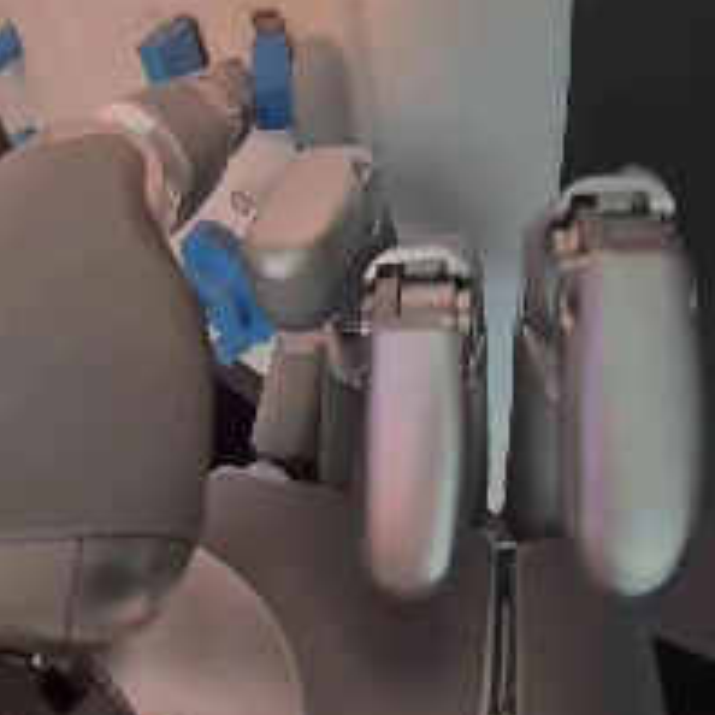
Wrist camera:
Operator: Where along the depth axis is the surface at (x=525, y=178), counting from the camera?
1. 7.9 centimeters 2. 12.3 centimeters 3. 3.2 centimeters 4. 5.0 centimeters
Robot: 2. 12.3 centimeters
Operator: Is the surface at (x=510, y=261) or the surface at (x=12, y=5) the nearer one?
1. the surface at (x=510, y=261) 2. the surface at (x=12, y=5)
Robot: 1. the surface at (x=510, y=261)
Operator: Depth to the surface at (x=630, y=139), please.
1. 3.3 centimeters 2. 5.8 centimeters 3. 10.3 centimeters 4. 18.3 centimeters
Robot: 3. 10.3 centimeters
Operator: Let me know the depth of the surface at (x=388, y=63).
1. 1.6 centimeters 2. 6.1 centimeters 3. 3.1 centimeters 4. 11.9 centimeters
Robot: 4. 11.9 centimeters
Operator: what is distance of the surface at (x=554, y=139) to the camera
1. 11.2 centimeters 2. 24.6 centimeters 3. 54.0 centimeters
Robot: 1. 11.2 centimeters
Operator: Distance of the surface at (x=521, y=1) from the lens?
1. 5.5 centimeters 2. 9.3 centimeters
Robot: 2. 9.3 centimeters
